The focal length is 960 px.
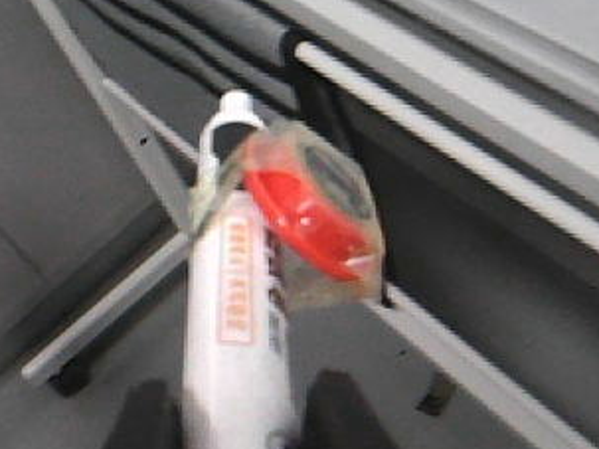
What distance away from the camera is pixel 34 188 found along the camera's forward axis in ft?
3.656

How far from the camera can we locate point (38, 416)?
1269 mm

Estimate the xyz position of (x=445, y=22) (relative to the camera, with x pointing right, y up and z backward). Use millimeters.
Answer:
(52, 73, -349)

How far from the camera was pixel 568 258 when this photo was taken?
0.451 metres

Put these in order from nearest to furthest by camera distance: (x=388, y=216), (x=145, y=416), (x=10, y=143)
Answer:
(x=145, y=416)
(x=388, y=216)
(x=10, y=143)

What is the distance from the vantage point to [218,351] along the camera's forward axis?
0.121 meters

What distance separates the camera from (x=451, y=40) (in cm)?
39.2

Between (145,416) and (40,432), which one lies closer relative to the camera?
(145,416)

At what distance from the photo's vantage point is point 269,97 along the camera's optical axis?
575 mm

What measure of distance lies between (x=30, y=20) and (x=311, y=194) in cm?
89.1

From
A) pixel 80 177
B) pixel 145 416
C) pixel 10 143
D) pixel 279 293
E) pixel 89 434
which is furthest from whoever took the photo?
pixel 89 434

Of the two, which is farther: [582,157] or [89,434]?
[89,434]

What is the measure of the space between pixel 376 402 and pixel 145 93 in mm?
498

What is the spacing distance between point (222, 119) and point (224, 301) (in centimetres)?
6.2

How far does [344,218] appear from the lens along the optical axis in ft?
0.500

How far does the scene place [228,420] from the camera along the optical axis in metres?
0.109

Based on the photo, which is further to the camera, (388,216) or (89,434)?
(89,434)

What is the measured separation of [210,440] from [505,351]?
544 mm

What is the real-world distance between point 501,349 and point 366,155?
6.33 inches

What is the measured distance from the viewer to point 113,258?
1257 millimetres

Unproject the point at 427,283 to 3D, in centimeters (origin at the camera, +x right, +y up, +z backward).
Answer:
(8.6, -4.0, -66.0)

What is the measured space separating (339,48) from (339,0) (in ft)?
0.177

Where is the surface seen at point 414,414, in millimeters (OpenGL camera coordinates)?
(132, -220, -1146)
